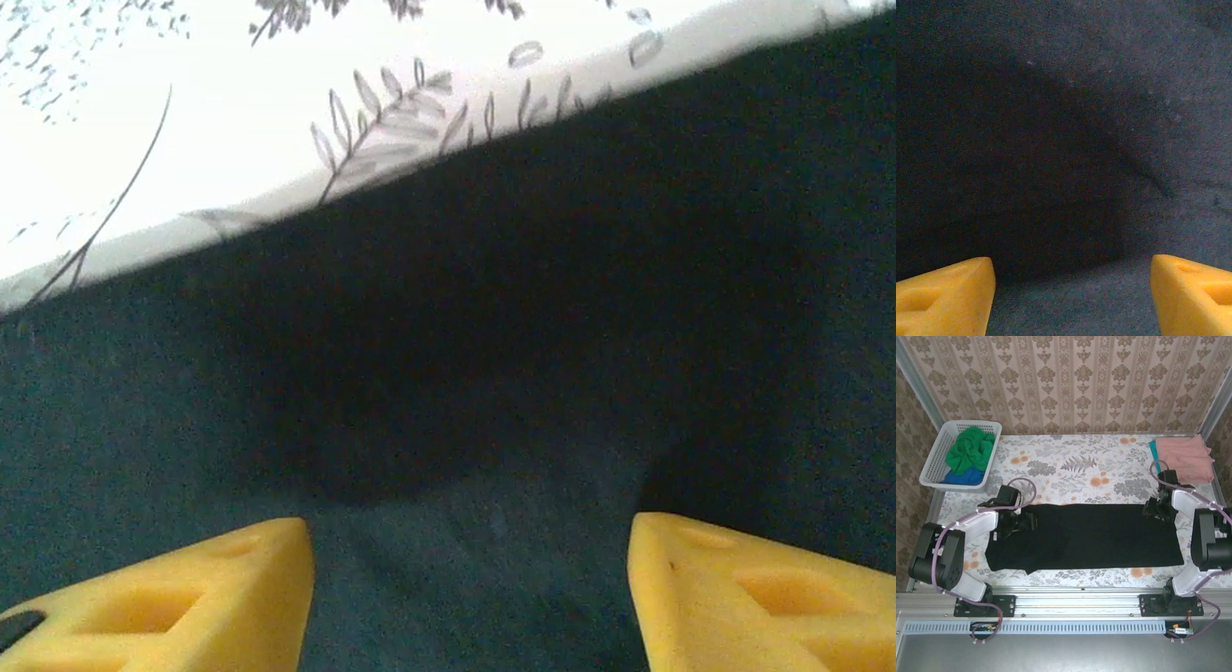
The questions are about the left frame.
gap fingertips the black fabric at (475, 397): 0.9 inches
